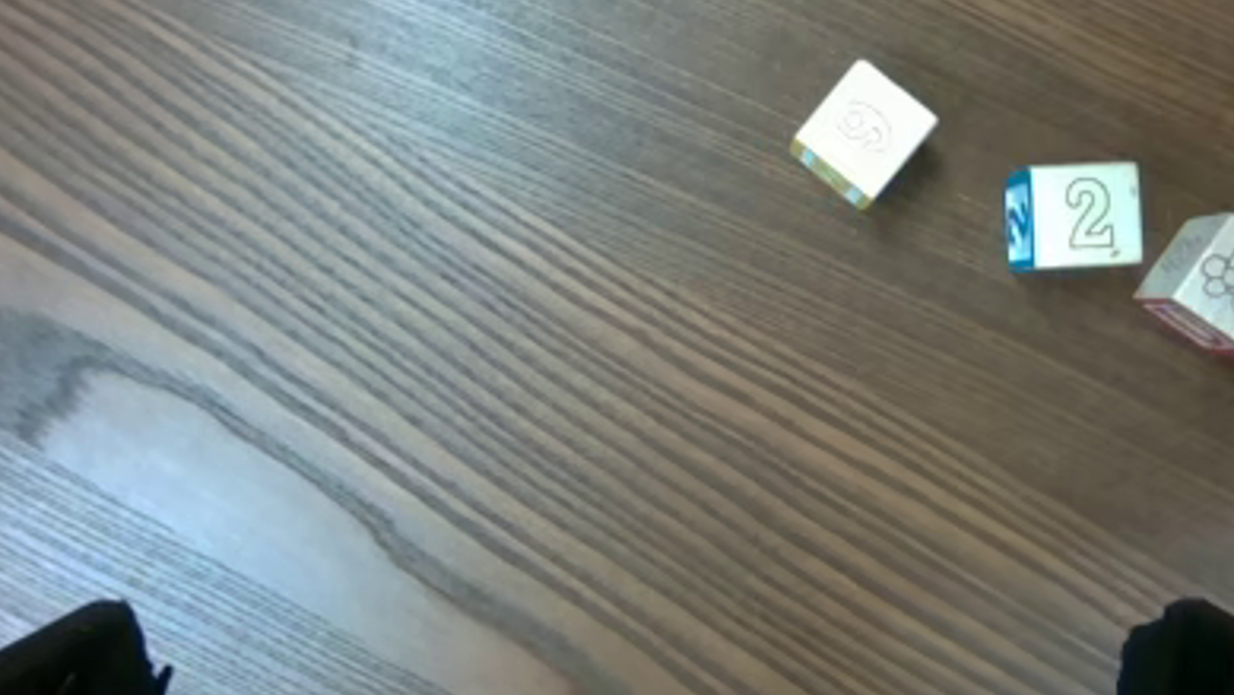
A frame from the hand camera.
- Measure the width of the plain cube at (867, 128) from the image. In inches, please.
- ~1.1 inches
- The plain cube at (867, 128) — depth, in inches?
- ~11.7 inches
